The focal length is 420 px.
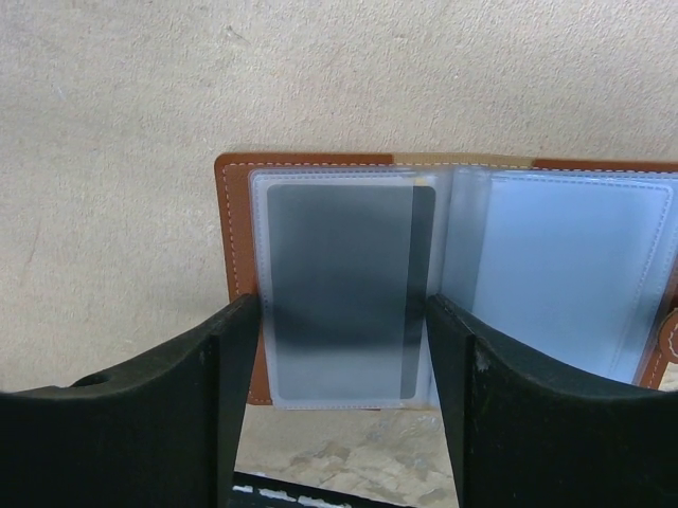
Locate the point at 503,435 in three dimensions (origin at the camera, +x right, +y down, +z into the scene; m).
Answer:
(0.030, 0.034, 0.079)

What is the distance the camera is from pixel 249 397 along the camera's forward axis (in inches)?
6.95

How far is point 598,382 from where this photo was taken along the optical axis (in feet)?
0.237

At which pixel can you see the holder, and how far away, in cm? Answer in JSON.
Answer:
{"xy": [235, 243], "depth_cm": 14.9}

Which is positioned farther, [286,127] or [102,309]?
[102,309]

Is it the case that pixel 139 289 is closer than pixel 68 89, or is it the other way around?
pixel 68 89

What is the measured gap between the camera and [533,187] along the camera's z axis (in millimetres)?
135

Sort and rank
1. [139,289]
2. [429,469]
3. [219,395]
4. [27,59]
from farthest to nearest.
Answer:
[429,469] > [139,289] > [27,59] > [219,395]

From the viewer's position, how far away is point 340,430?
0.183 m

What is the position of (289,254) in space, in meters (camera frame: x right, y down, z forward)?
(-0.020, -0.002, 0.147)

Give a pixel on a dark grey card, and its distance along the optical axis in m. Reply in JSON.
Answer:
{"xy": [339, 243], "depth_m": 0.145}

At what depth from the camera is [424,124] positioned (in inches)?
5.19

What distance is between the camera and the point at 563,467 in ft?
0.198

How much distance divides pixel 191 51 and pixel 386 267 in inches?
3.68

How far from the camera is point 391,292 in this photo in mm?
151

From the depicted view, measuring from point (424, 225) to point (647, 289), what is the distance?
0.084 metres

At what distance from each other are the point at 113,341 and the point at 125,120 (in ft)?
0.297

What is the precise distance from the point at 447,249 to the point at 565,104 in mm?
58

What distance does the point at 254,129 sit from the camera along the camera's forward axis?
5.33 inches
